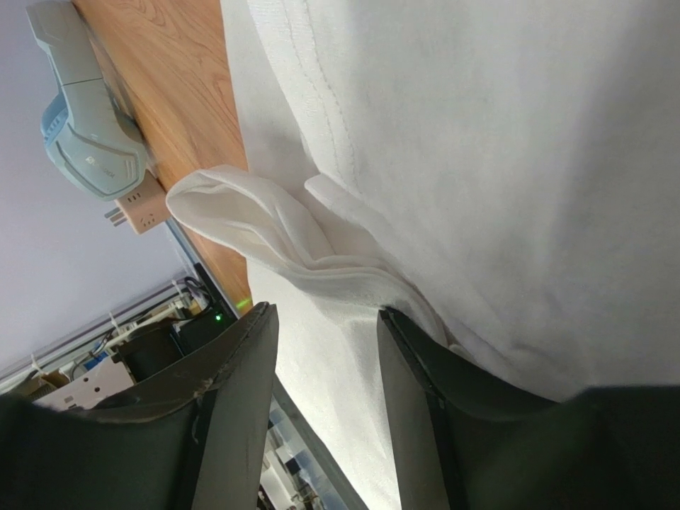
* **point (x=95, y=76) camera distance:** 43.3 cm
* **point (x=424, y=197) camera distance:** 10.7 cm
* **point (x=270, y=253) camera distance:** 14.8 cm
